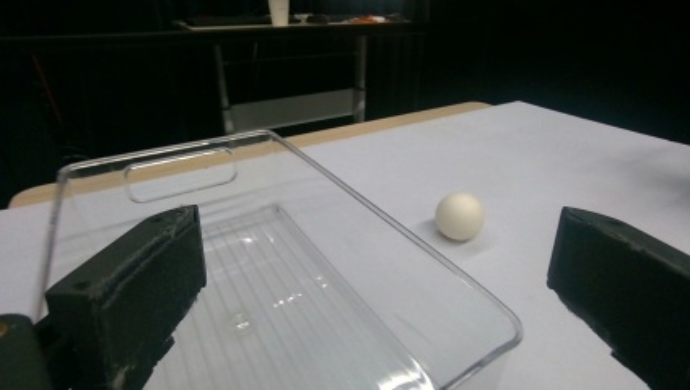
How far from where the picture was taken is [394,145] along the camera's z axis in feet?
1.599

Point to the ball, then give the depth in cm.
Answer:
(459, 216), 28.2 cm

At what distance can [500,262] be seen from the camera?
278 millimetres

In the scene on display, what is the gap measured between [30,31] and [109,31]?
0.656ft

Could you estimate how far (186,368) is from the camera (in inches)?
7.68

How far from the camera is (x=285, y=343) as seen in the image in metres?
0.210

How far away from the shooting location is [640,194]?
0.379 m

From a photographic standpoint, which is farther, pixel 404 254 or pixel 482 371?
pixel 404 254

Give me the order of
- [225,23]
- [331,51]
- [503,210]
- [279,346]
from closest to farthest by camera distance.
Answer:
1. [279,346]
2. [503,210]
3. [225,23]
4. [331,51]

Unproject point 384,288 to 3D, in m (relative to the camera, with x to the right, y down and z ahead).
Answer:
(0.026, 0.059, 0.219)

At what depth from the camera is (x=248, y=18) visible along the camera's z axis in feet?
4.654

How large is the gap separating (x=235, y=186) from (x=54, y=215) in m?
0.177

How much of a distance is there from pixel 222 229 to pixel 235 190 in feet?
0.194

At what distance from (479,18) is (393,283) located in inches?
43.92

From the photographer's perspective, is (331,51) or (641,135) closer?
(641,135)

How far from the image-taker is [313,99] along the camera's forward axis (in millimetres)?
1863

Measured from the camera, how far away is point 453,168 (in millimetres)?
429

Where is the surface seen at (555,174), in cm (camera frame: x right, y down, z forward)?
(25.2, -2.3, 41.5)
